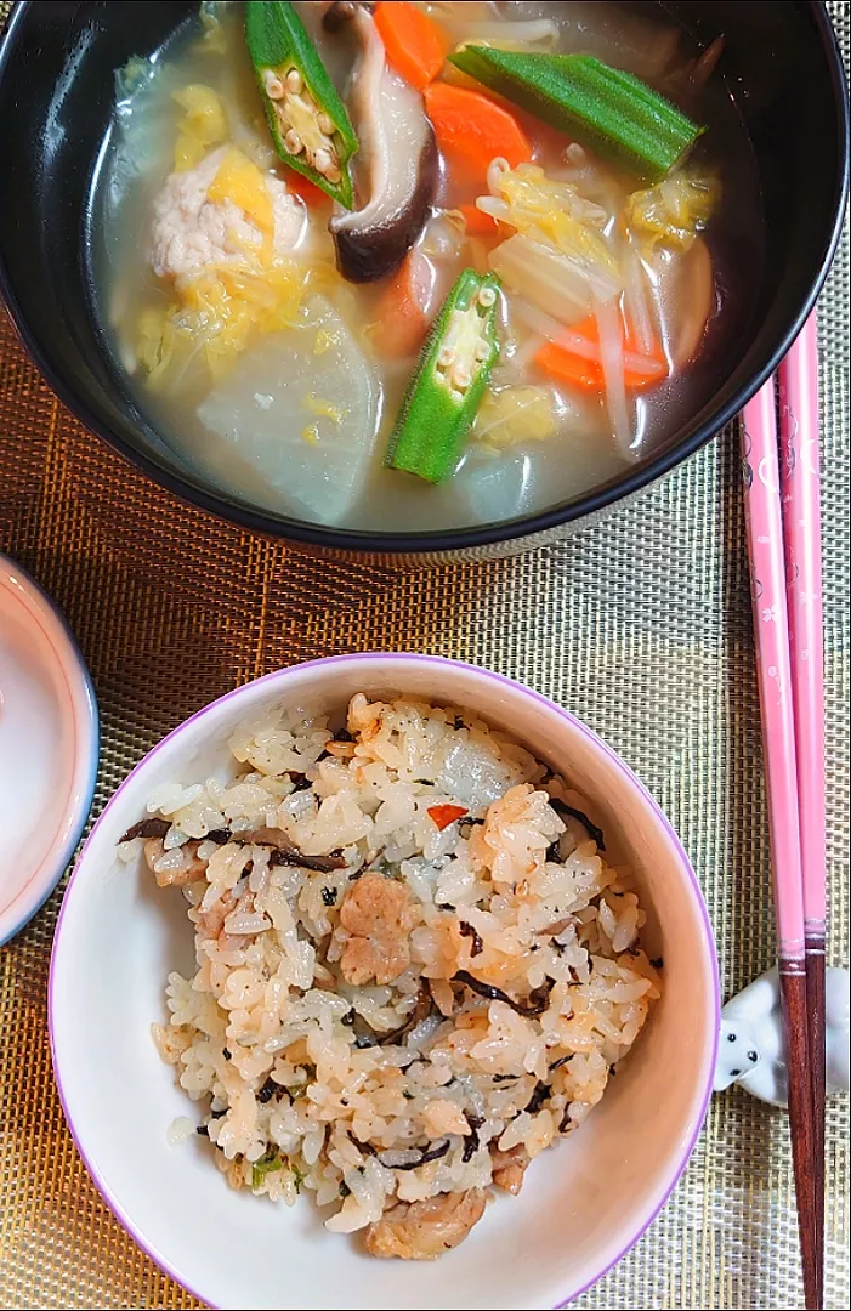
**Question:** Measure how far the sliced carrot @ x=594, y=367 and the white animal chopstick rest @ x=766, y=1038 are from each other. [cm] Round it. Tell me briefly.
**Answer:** Just about 13 cm.

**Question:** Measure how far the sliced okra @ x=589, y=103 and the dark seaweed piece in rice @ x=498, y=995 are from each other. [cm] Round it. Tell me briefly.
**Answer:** Just about 16 cm.

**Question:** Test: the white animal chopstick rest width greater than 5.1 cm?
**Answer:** no

